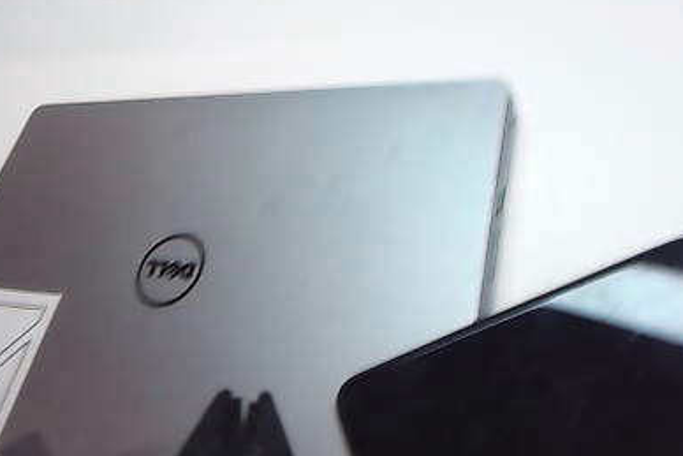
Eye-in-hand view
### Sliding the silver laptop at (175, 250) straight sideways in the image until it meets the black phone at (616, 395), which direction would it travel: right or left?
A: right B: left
A

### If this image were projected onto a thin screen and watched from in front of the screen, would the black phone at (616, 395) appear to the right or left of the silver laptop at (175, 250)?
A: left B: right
B

